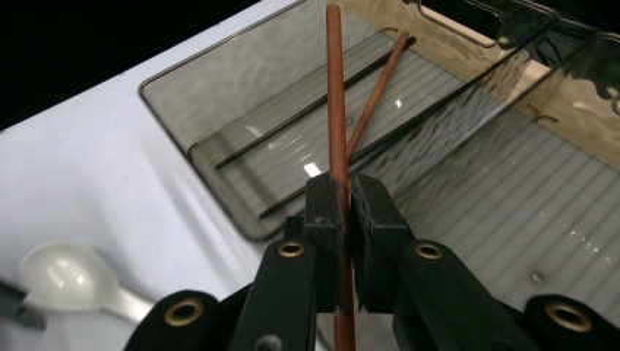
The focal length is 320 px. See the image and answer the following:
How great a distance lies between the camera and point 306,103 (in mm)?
299

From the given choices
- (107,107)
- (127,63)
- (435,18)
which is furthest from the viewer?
(127,63)

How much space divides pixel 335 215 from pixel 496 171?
21.3cm

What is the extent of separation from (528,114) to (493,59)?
0.207ft

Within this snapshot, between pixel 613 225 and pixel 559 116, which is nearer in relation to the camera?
pixel 613 225

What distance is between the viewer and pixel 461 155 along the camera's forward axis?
0.188 m

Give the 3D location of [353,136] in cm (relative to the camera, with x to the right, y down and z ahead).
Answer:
(3.6, -3.2, 26.1)

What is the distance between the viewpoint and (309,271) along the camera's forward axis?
6.2cm

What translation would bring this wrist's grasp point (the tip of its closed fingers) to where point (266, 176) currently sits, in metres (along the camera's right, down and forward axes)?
(-0.044, -0.006, 0.148)

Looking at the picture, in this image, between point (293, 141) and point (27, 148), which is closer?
point (293, 141)

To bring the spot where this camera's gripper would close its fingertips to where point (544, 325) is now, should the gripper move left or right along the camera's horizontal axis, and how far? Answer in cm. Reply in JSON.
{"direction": "right", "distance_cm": 3.1}

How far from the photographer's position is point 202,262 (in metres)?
0.229

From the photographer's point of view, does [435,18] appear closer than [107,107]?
Yes

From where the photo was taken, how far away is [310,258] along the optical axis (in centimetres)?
6.7

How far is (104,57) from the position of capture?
1.285ft

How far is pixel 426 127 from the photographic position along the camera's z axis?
0.609 feet

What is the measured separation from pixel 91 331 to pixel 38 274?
0.177ft

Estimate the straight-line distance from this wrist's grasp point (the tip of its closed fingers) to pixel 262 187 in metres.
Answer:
0.150

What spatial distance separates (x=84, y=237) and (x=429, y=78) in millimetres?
328

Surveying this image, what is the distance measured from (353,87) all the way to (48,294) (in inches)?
11.30

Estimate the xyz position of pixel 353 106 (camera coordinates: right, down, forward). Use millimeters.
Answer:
(40, -64, 291)

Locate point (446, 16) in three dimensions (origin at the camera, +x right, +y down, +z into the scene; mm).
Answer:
(127, -147, 293)

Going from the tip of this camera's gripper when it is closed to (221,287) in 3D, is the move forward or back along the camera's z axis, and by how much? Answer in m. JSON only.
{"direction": "forward", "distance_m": 0.105}

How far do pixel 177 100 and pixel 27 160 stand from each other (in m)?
0.178

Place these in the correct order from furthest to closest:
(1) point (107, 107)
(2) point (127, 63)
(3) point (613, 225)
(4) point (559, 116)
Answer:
(2) point (127, 63) > (1) point (107, 107) > (4) point (559, 116) > (3) point (613, 225)

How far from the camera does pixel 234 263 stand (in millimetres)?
225

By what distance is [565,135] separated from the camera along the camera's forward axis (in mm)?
253
